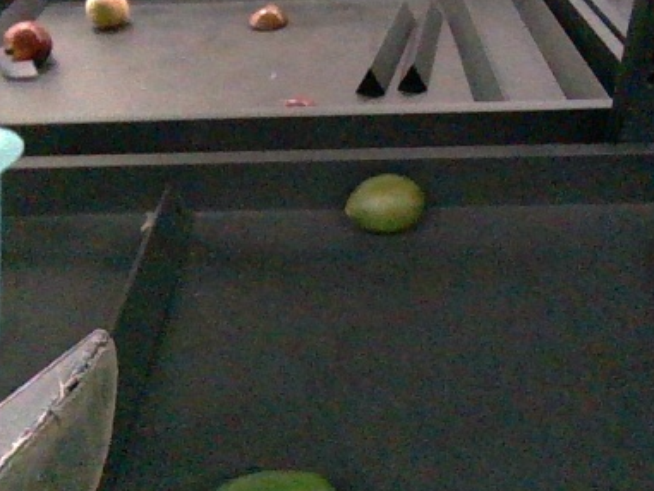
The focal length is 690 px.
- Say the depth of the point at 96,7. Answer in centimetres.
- Around 129.6 centimetres.
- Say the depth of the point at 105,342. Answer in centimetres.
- Around 9.7 centimetres.
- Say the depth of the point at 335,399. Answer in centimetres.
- Around 61.2 centimetres.
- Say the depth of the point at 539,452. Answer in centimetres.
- Around 55.5 centimetres.
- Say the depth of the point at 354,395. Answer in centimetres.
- Around 61.4 centimetres.
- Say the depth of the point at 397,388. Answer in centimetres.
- Around 61.9 centimetres.
